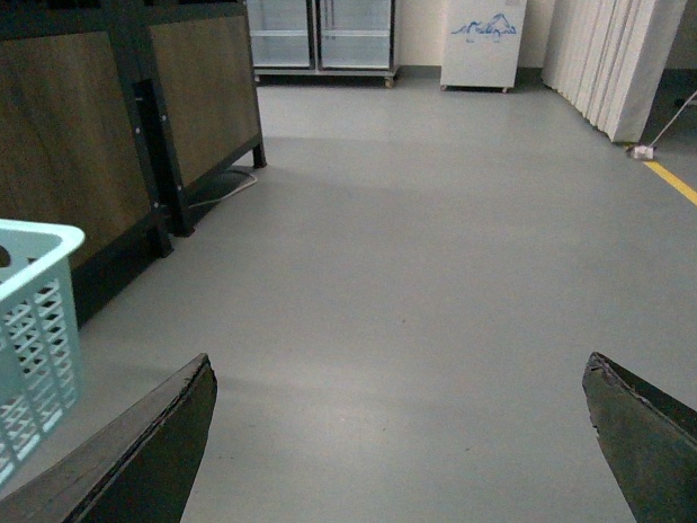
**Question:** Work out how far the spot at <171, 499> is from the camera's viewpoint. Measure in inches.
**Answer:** 3.2in

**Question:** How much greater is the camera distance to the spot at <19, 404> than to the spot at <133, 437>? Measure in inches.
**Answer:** 12.6in

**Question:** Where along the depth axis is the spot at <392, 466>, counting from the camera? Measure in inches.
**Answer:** 26.9in

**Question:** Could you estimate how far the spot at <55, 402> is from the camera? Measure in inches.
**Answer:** 17.1in

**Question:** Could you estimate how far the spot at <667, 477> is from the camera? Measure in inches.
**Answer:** 3.0in

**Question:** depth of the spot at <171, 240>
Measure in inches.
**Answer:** 52.3in

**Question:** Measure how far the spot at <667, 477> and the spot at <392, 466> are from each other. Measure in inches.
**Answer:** 26.4in

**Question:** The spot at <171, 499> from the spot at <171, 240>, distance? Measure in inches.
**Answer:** 52.9in

